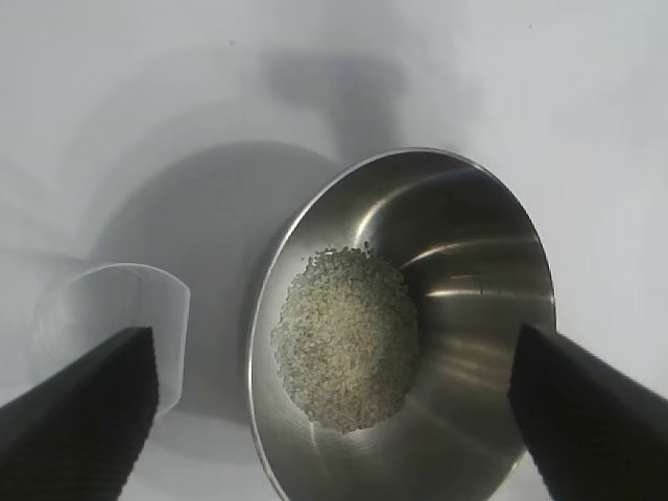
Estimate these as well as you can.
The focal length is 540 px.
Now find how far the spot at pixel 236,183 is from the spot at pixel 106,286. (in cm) About 9.8cm
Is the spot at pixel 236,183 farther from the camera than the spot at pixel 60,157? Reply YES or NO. YES
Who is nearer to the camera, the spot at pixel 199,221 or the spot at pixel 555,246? The spot at pixel 199,221
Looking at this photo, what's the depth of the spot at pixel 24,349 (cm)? About 28.0cm
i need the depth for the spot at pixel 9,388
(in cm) About 27.8cm
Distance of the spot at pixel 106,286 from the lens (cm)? About 30.1cm
